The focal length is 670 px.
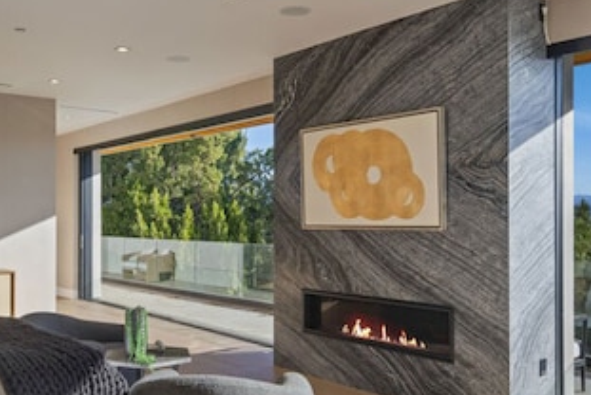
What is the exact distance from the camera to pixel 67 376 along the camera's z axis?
9.21 feet

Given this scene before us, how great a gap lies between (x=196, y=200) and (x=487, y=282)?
664 cm

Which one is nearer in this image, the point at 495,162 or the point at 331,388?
the point at 495,162

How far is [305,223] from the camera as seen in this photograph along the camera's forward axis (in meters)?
5.55

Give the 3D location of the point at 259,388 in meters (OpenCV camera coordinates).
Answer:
(-0.15, 0.81, 2.84)

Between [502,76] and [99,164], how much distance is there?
799 cm

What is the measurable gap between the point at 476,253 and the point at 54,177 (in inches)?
216

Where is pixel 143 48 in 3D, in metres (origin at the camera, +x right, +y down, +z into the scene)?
(-1.21, -1.21, 5.74)

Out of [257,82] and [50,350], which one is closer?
[50,350]

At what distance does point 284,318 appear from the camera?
5768mm

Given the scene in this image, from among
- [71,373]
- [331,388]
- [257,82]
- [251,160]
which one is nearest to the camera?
[71,373]

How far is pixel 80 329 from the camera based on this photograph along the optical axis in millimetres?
4535

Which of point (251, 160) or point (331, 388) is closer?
point (331, 388)

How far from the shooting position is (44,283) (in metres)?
7.99

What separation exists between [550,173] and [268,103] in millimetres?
3092

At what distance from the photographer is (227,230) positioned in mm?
8978

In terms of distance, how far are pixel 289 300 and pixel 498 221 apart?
228 centimetres

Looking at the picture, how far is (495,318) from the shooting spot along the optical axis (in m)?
4.00

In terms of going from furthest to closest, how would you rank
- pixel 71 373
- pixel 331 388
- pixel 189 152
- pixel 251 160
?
1. pixel 189 152
2. pixel 251 160
3. pixel 331 388
4. pixel 71 373

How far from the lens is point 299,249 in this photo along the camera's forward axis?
5.62 meters

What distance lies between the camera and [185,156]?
11.2 m

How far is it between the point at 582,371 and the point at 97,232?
8037 millimetres

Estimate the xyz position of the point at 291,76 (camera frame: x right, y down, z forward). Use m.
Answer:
(-0.01, -1.01, 5.76)
